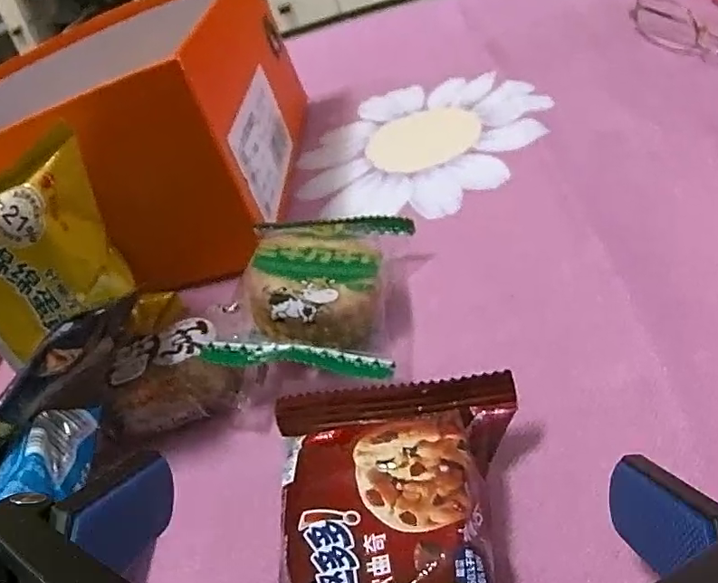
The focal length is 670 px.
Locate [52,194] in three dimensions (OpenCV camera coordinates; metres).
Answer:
(-0.112, -0.036, 0.229)

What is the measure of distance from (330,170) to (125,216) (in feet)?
0.365

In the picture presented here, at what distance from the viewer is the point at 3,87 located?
39.5 centimetres

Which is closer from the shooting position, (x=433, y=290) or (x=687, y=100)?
(x=433, y=290)

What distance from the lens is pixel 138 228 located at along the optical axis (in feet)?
0.904

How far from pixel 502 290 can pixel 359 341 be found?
0.055m

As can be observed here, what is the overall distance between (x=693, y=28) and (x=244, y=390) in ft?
1.096

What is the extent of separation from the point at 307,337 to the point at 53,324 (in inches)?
4.09

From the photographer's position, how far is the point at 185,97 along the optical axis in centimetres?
23.8

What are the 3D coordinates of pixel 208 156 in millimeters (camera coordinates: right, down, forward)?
(-58, -52, 254)

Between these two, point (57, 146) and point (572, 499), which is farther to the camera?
point (57, 146)

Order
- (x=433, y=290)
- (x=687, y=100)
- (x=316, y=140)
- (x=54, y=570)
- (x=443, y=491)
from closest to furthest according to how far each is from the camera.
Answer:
1. (x=54, y=570)
2. (x=443, y=491)
3. (x=433, y=290)
4. (x=687, y=100)
5. (x=316, y=140)

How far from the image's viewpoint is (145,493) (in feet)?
0.378

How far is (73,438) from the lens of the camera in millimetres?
207

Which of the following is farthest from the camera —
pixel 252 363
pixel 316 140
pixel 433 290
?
pixel 316 140

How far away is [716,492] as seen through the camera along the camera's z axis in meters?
0.154

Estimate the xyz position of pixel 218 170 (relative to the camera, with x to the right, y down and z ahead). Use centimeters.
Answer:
(-5.5, -4.7, 25.8)

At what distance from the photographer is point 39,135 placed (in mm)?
245

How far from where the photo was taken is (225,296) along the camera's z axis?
28.4 centimetres

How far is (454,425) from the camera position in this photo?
6.63 inches

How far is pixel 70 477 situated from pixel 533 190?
21.0cm

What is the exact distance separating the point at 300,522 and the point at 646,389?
106 mm

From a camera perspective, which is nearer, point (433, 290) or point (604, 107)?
point (433, 290)
